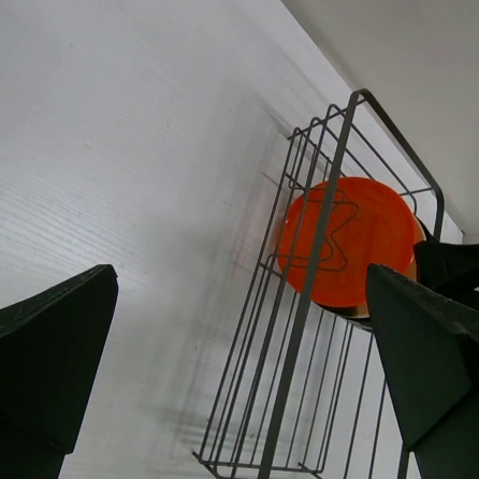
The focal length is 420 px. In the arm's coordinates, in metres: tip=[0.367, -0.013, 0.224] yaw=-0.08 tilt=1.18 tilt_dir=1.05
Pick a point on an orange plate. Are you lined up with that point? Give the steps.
Orange plate: pixel (372, 223)
Spot straight below the gripper: (29, 272)
Error right in the image ≈ 0.298 m
Error up in the image ≈ 0.050 m
Image right, in the arm's axes = (cos(yaw), sin(yaw)) = (cos(-0.08), sin(-0.08)) = (0.997, -0.080)
Image up, in the arm's axes = (-sin(yaw), cos(yaw)) = (0.080, 0.997)
Move = error right × image right + error up × image up = 0.298 × (0.997, -0.080) + 0.050 × (0.080, 0.997) = (0.301, 0.026) m
Target = tip + move = (0.367, -0.013) + (0.301, 0.026) = (0.668, 0.013) m
Length of the move = √(0.301² + 0.026²) = 0.302 m
Lined up (within 0.02 m)? 0.302 ≥ 0.02, so no
